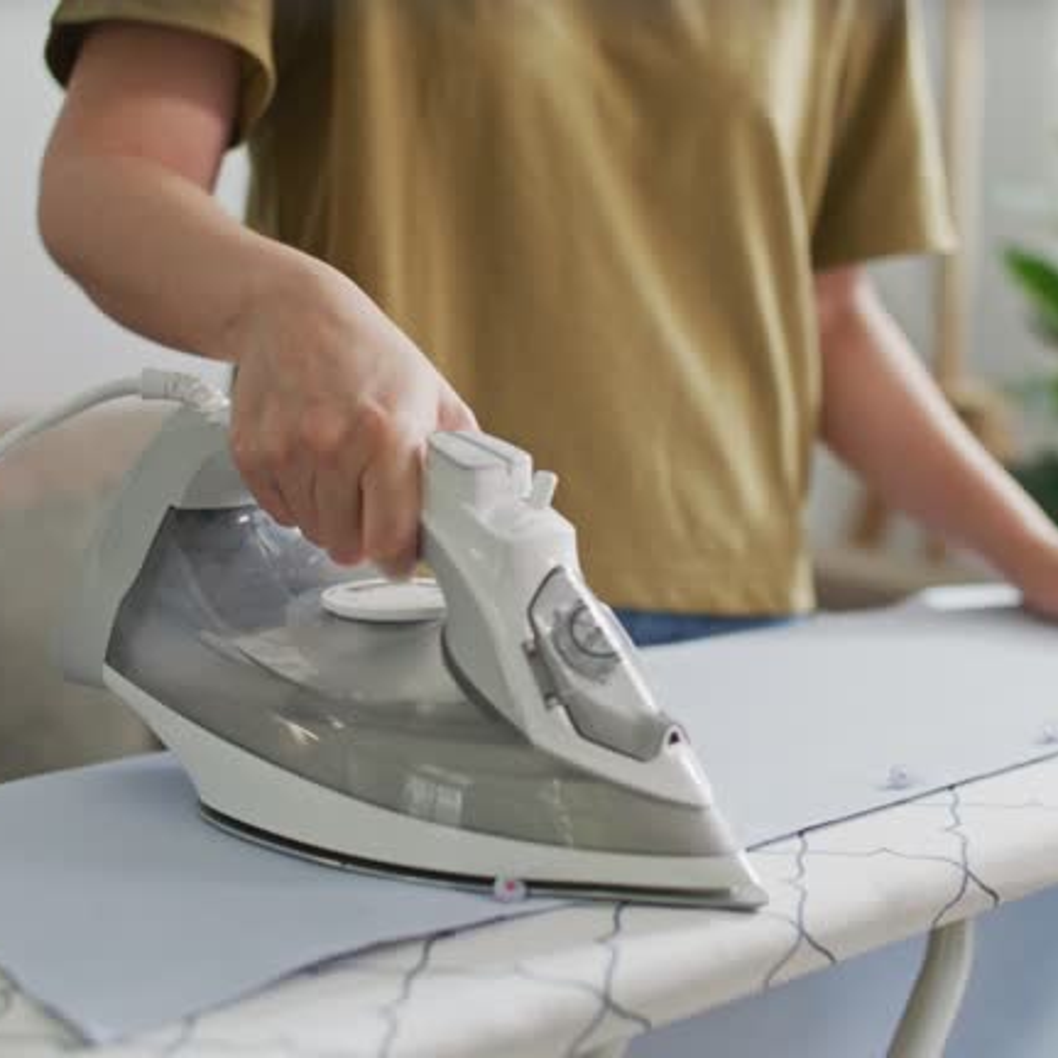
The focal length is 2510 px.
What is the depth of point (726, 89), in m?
1.244
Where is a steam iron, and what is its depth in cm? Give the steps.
Position in the image: (400, 686)
Edges: (91, 544), (762, 892)
Span in pixels = √((762 - 91)² + (892 - 544)²) = 756 px
Real span ≈ 27.0 cm
Depth = focal length × real span / span in pixels = 2510 × 27.0 / 756 = 89.6 cm
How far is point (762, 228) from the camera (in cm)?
129.5
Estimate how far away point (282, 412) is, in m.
0.872
